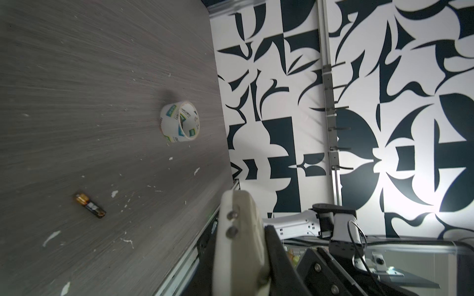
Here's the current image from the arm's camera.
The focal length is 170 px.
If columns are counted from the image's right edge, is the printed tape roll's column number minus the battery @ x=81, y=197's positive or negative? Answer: negative
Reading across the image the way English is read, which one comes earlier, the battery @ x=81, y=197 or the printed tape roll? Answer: the battery
